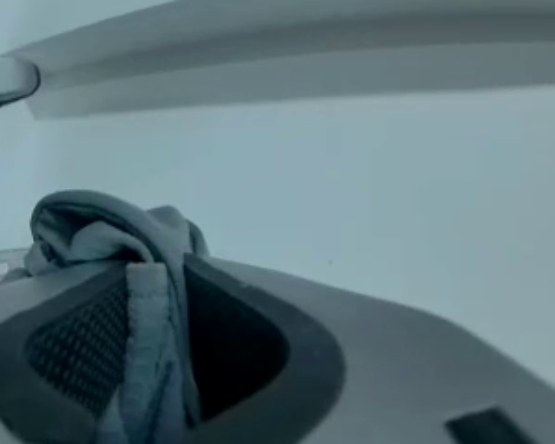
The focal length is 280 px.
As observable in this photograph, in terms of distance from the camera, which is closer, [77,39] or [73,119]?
[77,39]

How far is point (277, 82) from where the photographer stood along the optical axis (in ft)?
1.58

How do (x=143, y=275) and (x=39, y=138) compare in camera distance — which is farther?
(x=39, y=138)

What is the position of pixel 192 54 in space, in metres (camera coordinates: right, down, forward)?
(-0.157, -0.336, 0.484)

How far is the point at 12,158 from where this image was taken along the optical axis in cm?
47.9

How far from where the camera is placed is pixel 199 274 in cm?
9.7

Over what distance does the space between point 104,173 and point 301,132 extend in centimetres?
41.3

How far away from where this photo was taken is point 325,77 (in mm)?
476

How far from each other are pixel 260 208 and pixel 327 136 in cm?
16.7

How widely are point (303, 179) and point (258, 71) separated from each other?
0.704ft

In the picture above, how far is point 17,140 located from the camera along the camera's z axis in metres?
0.48

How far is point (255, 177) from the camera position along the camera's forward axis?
1.631 ft

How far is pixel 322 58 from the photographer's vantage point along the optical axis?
473mm

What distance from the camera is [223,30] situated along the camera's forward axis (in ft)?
1.47

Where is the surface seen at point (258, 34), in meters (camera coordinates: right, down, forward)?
(-0.013, -0.354, 0.472)

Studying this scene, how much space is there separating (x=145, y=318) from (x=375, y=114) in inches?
19.14

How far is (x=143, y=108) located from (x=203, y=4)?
0.26 m

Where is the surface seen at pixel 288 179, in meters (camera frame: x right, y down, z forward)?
(0.020, -0.071, 0.494)

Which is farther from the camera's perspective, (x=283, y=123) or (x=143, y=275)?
(x=283, y=123)

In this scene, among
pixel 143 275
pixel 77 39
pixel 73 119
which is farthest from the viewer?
pixel 73 119

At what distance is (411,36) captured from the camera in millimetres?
459

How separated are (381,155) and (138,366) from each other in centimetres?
47.2

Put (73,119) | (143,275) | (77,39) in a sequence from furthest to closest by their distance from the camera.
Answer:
1. (73,119)
2. (77,39)
3. (143,275)
